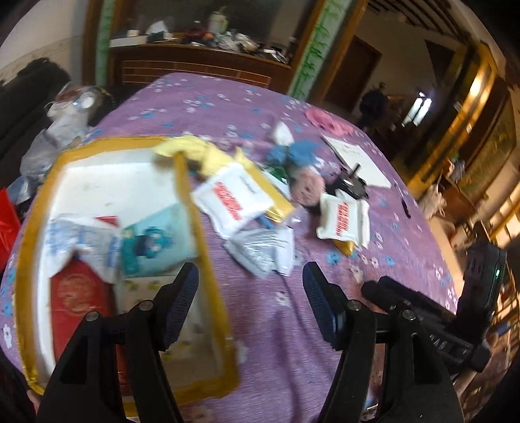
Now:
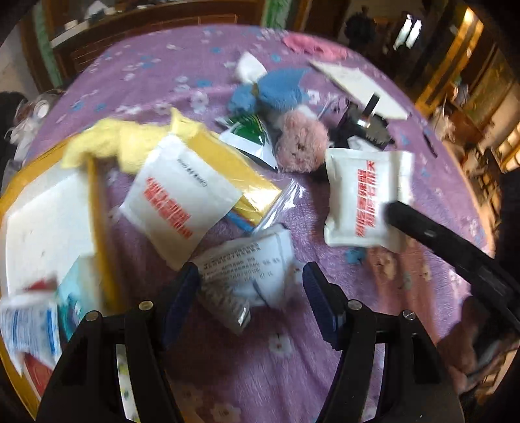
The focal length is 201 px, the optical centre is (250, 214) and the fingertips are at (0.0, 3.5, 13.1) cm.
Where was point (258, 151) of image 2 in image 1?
[281, 187]
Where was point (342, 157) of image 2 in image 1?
[331, 199]
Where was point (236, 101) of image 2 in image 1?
[274, 154]
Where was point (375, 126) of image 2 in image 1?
[356, 185]
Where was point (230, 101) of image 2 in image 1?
[269, 154]
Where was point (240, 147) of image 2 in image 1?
[272, 182]
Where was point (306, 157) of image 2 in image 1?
[310, 196]
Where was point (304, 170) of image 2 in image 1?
[306, 203]
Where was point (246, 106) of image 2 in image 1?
[280, 159]
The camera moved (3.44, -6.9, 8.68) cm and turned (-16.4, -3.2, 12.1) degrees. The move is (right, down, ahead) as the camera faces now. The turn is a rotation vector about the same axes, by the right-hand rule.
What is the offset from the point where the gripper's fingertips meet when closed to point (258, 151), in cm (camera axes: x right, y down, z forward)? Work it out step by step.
Same point in image 1: (281, 187)
Lens distortion: small
Without the rotation = (281, 187) rotated by (16.4, 3.2, -12.1) degrees = (282, 116)
Disparity in y = 116 - 151 = -35 px
Pixels from centre = 116 - 214 = -98 px
Depth = (focal length * move down - pixels from centre * move ahead) / disparity = (201 * (-6.9) - (-98) * 8.68) / (-35) = (-1386.9 - (-850.64)) / (-35) = -536.26 / (-35) = 15.3 cm
Right of the camera = (x - centre x) * depth / focal length = (258 - 250) * 15.3 / 201 = 0.6 cm
Down from the camera = (y - centre y) * depth / focal length = (151 - 214) * 15.3 / 201 = -4.8 cm
From the fingertips = (right, down, depth) - fingertips = (0.6, -4.8, 15.3) - (0.0, 3.5, 13.1) = (0.6, -8.3, 2.2) cm
Between the fingers? no
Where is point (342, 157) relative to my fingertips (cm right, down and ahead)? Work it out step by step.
Same point in image 1: (331, 199)
Lens distortion: noticeable, but triangulation still works here
Without the rotation = (331, 199) rotated by (16.4, 3.2, -12.1) degrees = (339, 117)
Disparity in y = 117 - 157 = -40 px
Pixels from centre = 117 - 214 = -97 px
Depth = (focal length * move down - pixels from centre * move ahead) / disparity = (201 * (-6.9) - (-97) * 8.68) / (-40) = (-1386.9 - (-841.96)) / (-40) = -544.94 / (-40) = 13.6 cm
Right of the camera: about 6.9 cm
Down from the camera: about -4.3 cm
From the fingertips = (right, down, depth) - fingertips = (6.9, -4.3, 13.6) - (0.0, 3.5, 13.1) = (6.9, -7.8, 0.5) cm
Between the fingers? no
